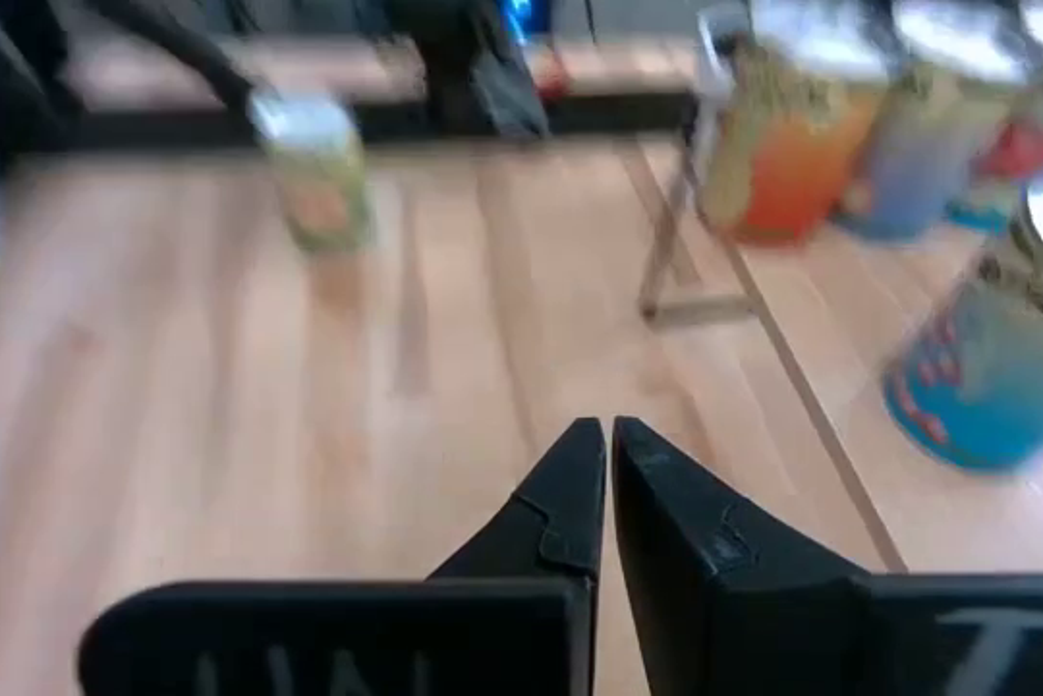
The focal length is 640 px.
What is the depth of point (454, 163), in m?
0.58
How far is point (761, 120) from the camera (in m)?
0.27
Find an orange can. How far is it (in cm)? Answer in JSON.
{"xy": [817, 68], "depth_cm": 24.7}
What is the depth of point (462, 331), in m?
0.46
